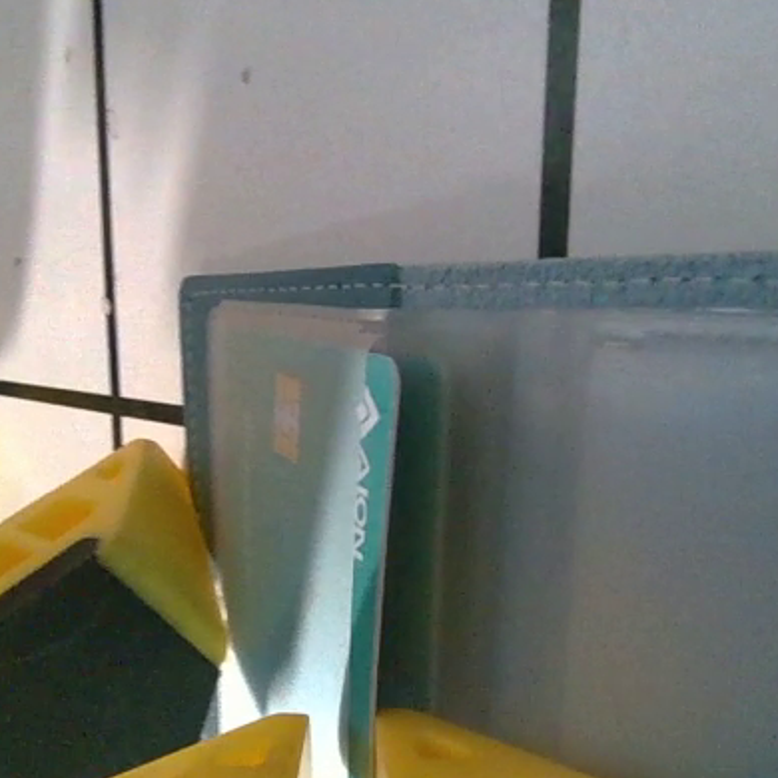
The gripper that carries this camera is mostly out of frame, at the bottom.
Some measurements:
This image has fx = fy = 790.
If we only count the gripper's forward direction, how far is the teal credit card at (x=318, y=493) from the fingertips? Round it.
3 cm
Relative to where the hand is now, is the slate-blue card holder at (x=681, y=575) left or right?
Right
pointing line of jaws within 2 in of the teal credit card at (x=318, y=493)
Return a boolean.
True
